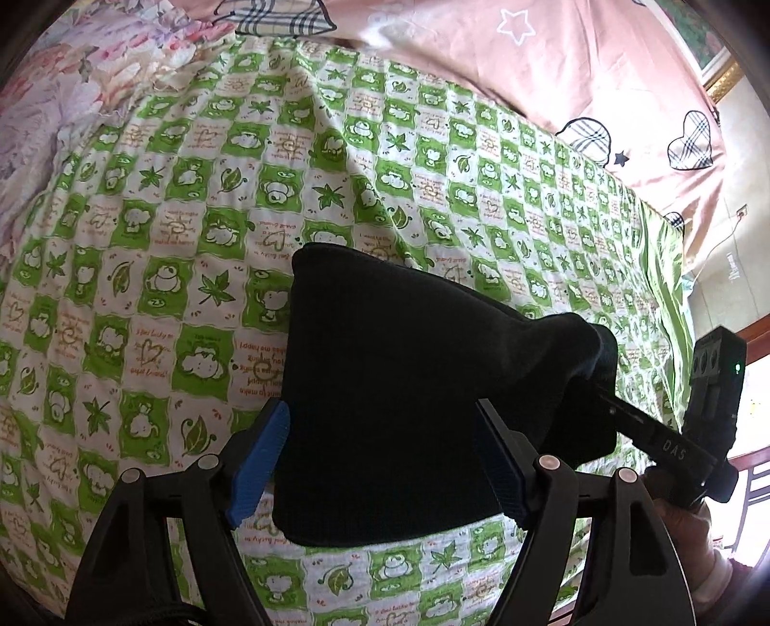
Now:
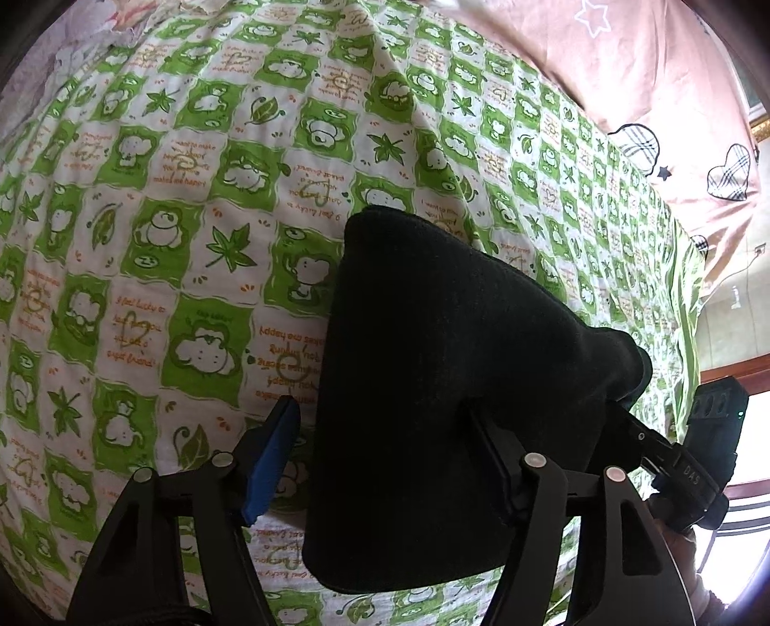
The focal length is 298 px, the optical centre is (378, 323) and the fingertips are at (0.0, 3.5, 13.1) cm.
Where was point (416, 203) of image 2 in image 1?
[355, 237]
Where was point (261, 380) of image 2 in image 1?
[243, 381]
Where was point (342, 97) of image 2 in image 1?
[291, 158]
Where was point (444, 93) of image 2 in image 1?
[379, 135]
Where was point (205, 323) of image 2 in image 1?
[201, 343]
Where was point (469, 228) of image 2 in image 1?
[401, 250]
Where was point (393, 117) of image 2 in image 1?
[333, 168]
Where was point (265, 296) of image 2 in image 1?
[243, 321]
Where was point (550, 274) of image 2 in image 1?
[489, 276]
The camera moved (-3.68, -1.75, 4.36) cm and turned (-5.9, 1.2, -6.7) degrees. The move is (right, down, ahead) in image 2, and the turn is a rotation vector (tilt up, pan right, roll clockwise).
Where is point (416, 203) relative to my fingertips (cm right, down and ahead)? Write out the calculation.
Match in image 1: (355, 237)
Lens distortion: small
Without the rotation = (355, 237) rotated by (5.9, -1.2, 6.7) degrees = (360, 200)
Shift in x = 360 - 416 = -56 px
Pixels from centre = 360 - 378 = -18 px
Depth = (focal length * move right - pixels from centre * move ahead) / shift = (298 * (-3.68) - (-18) * 4.36) / (-56) = (-1096.64 - (-78.48)) / (-56) = -1018.16 / (-56) = 18.2 cm
Right of the camera ≈ 2.4 cm
Down from the camera ≈ -7.8 cm
Offset = (right, down, depth) - fingertips = (2.4, -7.8, 18.2) - (0.0, 3.5, 13.1) = (2.4, -11.3, 5.1) cm
Would the fingertips close on that exact spot? no
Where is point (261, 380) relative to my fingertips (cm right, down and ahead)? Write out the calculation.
Match in image 1: (243, 381)
Lens distortion: small
Without the rotation = (243, 381) rotated by (5.9, -1.2, 6.7) degrees = (233, 334)
Shift in y = 334 - 380 = -46 px
Pixels from centre = 334 - 323 = 11 px
Depth = (focal length * move down - pixels from centre * move ahead) / shift = (298 * (-1.75) - 11 * 4.36) / (-46) = (-521.5 - 47.96) / (-46) = -569.46 / (-46) = 12.4 cm
Right of the camera ≈ -5.2 cm
Down from the camera ≈ 2.5 cm
Offset = (right, down, depth) - fingertips = (-5.2, 2.5, 12.4) - (0.0, 3.5, 13.1) = (-5.2, -1.0, -0.7) cm
Would the fingertips close on that exact spot? no
